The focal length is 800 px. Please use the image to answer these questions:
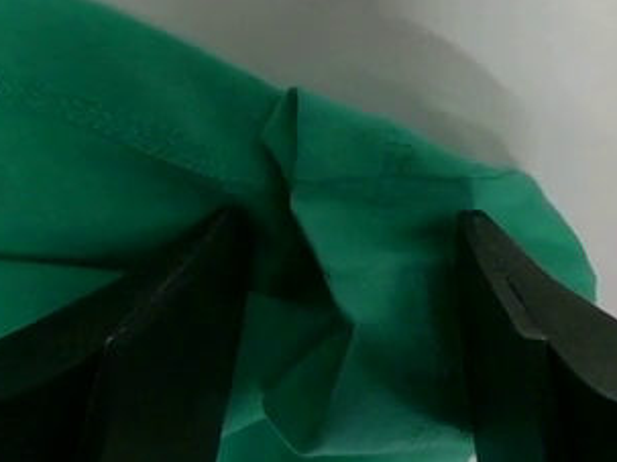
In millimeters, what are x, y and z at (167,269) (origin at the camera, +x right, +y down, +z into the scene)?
(-19, 5, 112)

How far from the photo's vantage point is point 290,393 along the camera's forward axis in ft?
0.465

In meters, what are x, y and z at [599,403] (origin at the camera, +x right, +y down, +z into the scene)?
(0.022, 0.013, 0.061)

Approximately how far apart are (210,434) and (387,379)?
2.9cm

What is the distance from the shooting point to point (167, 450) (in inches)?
3.95

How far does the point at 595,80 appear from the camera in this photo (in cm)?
18.0

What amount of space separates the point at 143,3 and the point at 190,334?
5.3cm

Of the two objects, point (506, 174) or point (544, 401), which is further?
point (506, 174)

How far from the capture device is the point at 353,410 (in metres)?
0.132

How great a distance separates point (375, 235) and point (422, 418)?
0.103 feet

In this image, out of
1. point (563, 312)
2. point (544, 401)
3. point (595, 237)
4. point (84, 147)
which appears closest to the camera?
point (544, 401)

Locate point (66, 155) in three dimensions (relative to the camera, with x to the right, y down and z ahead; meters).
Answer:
(-0.038, -0.012, 0.130)

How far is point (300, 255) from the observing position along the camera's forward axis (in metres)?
0.150

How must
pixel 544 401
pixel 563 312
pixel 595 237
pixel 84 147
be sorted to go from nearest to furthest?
pixel 544 401 → pixel 563 312 → pixel 84 147 → pixel 595 237

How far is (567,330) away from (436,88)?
84 millimetres

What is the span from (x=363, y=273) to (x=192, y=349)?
3.6cm

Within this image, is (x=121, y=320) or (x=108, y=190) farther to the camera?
(x=108, y=190)

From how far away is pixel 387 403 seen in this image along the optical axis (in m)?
0.134

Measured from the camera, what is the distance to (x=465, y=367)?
0.429 feet

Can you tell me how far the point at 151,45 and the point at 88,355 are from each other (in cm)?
6.1

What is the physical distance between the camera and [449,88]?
0.533ft

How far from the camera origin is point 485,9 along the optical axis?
15.6 cm

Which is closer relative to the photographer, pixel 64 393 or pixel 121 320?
pixel 64 393
